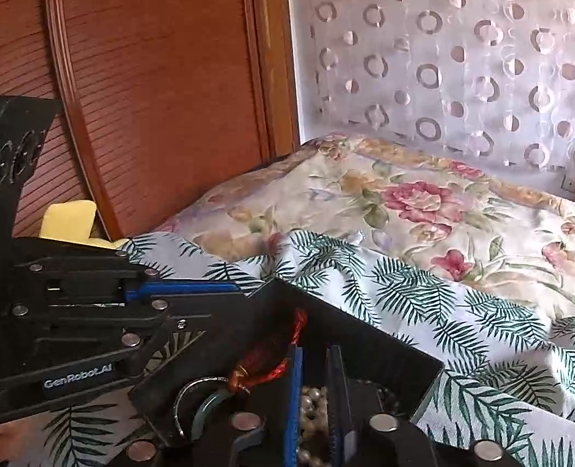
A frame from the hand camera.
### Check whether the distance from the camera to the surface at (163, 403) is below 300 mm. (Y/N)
Y

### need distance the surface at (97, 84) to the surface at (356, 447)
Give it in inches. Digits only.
37.8

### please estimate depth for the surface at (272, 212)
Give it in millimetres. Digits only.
917

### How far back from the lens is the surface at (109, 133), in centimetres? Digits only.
81.2

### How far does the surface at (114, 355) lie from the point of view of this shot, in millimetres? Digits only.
102

